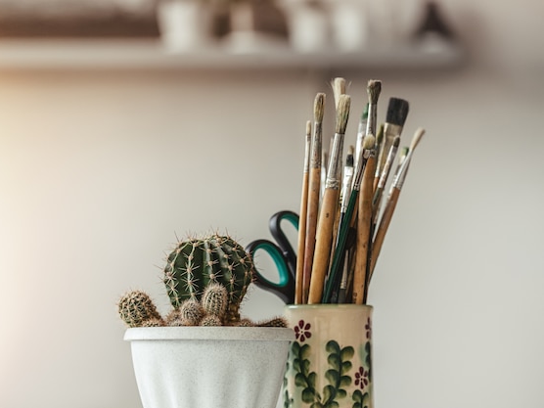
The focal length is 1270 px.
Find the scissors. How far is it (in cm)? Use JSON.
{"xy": [278, 257], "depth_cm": 117.8}
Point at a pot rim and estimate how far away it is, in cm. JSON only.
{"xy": [209, 334], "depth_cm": 102.5}
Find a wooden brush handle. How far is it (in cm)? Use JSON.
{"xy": [364, 234], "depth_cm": 113.1}
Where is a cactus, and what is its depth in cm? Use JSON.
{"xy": [208, 270], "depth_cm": 108.1}
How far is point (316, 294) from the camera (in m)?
1.131
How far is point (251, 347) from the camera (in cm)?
103.7
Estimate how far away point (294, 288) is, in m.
1.169
